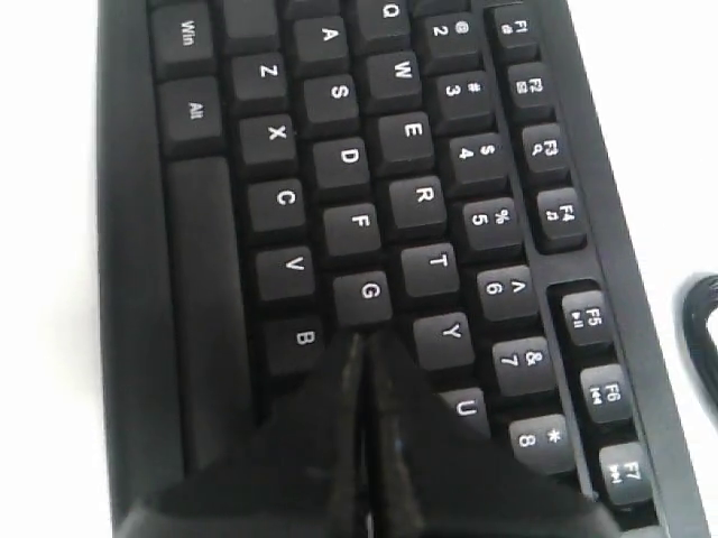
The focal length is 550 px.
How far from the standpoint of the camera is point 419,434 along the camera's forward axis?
7.5 cm

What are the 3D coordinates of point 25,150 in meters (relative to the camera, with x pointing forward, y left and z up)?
(0.166, 0.099, 0.028)

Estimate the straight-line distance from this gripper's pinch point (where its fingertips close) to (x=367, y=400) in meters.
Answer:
0.02

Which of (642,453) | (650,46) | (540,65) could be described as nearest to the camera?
(642,453)

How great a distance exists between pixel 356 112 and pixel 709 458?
0.468ft

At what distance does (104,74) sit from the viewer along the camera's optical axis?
16.1 centimetres

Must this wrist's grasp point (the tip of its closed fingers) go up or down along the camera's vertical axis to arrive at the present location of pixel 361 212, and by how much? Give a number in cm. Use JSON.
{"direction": "up", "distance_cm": 4.3}

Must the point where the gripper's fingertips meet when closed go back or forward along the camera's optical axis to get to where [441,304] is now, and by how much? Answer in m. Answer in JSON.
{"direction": "forward", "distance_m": 0.027}

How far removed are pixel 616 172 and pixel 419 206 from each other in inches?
2.96

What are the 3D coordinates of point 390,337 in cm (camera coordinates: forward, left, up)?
(11.1, -0.7, -1.9)

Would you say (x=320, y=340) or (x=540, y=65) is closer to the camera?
(x=320, y=340)

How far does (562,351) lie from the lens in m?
0.14

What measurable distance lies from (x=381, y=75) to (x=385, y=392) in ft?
0.33

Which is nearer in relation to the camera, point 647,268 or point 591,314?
point 591,314

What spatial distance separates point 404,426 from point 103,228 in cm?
11.1

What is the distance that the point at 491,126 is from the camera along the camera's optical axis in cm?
15.9

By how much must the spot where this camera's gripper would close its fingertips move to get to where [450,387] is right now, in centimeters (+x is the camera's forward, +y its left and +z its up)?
(2.1, -2.2, -0.2)

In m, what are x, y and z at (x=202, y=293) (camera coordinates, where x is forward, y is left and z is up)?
(0.144, 0.041, -0.012)

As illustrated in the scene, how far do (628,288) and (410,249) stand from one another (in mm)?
60

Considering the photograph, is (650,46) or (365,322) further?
(650,46)

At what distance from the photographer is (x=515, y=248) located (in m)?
0.15

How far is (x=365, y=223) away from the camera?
0.487 feet

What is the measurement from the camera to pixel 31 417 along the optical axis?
0.15 meters

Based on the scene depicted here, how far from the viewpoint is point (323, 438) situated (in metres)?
0.07

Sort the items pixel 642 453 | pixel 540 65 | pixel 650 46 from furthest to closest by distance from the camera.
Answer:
pixel 650 46 > pixel 540 65 > pixel 642 453

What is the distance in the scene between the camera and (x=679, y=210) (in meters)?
0.18

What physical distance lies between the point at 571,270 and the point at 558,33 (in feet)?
0.24
